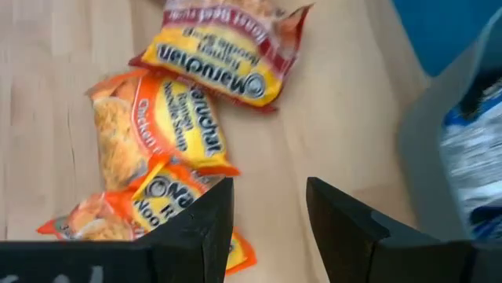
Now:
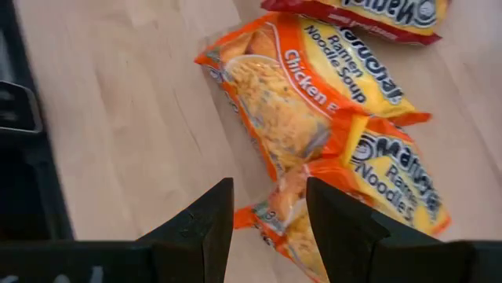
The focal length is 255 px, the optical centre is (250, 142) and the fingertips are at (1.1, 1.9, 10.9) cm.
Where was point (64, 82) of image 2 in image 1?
out of view
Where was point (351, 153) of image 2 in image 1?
[140, 189]
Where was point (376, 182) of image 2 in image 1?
[150, 216]
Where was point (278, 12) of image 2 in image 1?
[147, 69]
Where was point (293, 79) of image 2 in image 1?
[136, 123]
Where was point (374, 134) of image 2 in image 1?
[173, 178]
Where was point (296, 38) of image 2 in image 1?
[152, 91]
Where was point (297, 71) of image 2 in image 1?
[142, 117]
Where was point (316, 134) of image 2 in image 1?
[138, 170]
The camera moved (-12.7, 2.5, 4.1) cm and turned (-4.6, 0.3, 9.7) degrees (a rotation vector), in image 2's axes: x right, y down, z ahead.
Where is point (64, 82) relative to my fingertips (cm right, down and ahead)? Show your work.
Same point in image 1: out of view, so can't triangulate
Estimated depth: about 22.2 cm
Right of the camera: about -16.4 cm
Down from the camera: about -5.3 cm
Offset = (right, down, depth) - fingertips = (-16.4, -5.3, 22.2) - (1.1, 1.9, 10.9) = (-17.5, -7.2, 11.3) cm
Would the fingertips close on that exact spot? no
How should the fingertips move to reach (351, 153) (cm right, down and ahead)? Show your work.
Same point in image 1: (140, 189)
Lens distortion: small
With the camera's turn undone = (140, 189) rotated by (4.6, -0.3, -9.7) degrees = (148, 186)
Disparity in x = 148 - 351 = -203 px
Pixels from centre = 148 - 250 = -102 px
Depth = (focal length * move right - pixels from centre * move ahead) / disparity = (255 * (-12.7) - (-102) * 4.1) / (-203) = (-3238.5 - (-418.2)) / (-203) = -2820.3 / (-203) = 13.9 cm
Right of the camera = (x - centre x) * depth / focal length = (351 - 250) * 13.9 / 255 = 5.5 cm
Down from the camera = (y - centre y) * depth / focal length = (153 - 142) * 13.9 / 255 = 0.6 cm
Offset = (right, down, depth) - fingertips = (5.5, 0.6, 13.9) - (1.1, 1.9, 10.9) = (4.4, -1.3, 3.0) cm
Would the fingertips close on that exact spot? no
